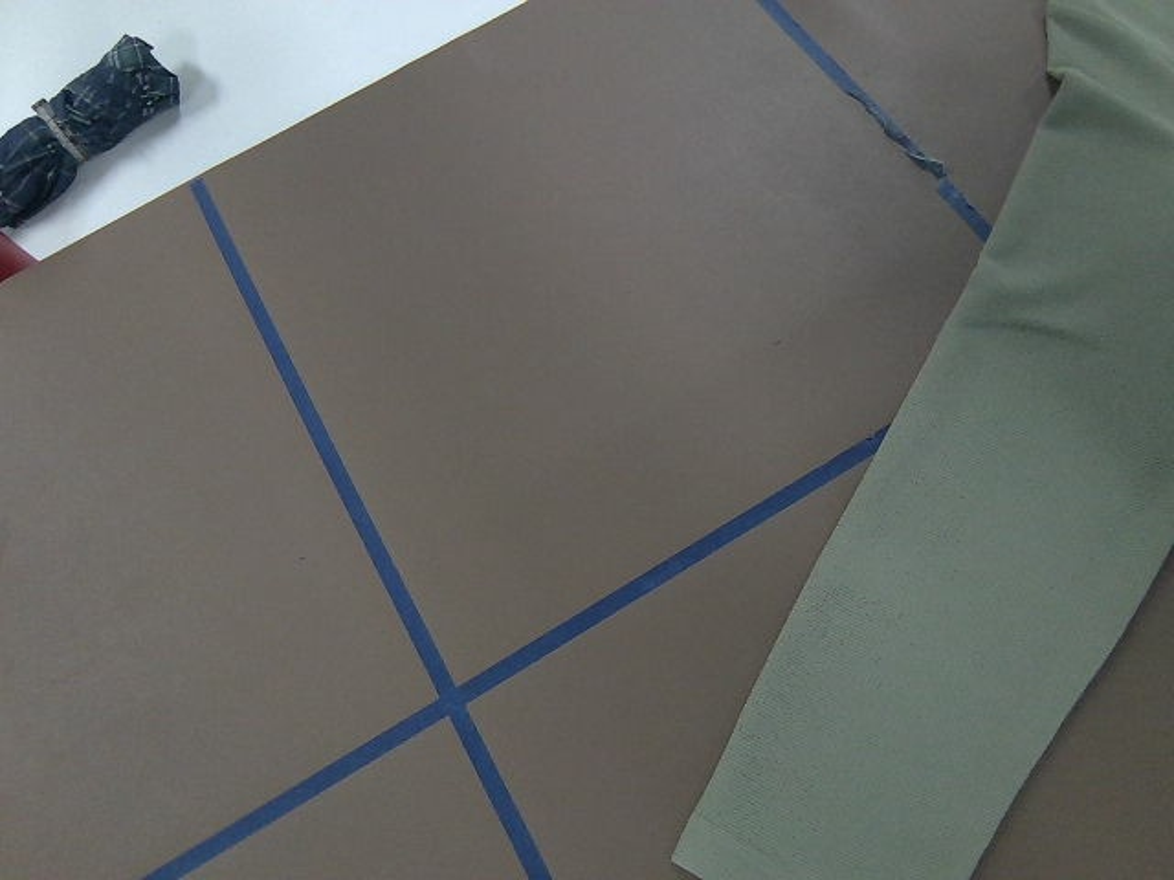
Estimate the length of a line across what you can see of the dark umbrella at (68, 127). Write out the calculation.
Actual size ≈ 5.4 cm
Endpoints: (49, 102), (91, 155)
Size in the image = sqrt((91 - 49)^2 + (155 - 102)^2) = 68 px
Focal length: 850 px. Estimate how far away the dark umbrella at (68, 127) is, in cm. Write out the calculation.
Distance = focal length * actual size / size in the image = 850 * 5.4 / 68 = 67.5 cm
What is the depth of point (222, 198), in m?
0.58
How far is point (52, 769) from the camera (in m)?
0.46
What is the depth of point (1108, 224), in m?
0.50
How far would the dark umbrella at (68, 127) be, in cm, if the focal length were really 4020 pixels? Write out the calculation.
Distance = focal length * actual size / size in the image = 4020 * 5.4 / 68 = 319.2 cm
